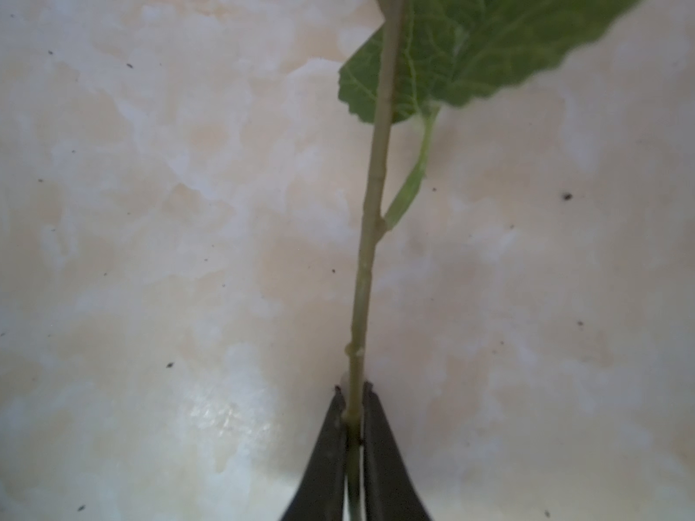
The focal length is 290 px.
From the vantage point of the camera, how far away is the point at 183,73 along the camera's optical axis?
0.097 m

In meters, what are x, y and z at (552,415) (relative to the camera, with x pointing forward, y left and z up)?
(0.100, -0.070, -0.049)

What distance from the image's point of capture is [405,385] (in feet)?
0.329

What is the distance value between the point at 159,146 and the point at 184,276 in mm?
42

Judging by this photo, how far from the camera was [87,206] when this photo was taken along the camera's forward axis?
0.328ft

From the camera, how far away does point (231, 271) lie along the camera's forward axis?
0.100 meters

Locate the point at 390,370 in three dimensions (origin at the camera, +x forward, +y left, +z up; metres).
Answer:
(0.100, -0.015, -0.035)

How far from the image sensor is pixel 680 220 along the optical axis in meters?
0.096

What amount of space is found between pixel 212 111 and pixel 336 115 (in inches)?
1.65

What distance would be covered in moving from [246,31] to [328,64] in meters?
0.029

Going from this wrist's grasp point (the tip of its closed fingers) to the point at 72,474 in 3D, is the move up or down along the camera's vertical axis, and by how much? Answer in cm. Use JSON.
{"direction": "down", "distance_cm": 2.1}

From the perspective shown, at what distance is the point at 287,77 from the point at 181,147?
0.042 m

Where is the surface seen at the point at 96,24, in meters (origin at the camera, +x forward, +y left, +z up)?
(0.097, 0.085, 0.074)

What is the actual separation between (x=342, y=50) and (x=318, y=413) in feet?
0.377

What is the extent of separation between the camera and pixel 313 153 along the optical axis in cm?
9.7

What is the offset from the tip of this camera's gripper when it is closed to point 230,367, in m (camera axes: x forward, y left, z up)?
(0.005, 0.043, 0.014)

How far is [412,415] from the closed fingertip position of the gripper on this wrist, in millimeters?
20

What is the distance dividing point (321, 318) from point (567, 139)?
0.101 m

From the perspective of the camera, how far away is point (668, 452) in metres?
0.100

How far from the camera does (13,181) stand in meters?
0.100

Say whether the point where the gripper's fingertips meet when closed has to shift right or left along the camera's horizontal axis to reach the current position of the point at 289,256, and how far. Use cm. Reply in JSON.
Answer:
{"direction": "left", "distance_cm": 2.3}

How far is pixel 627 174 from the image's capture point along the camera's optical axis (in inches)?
3.76
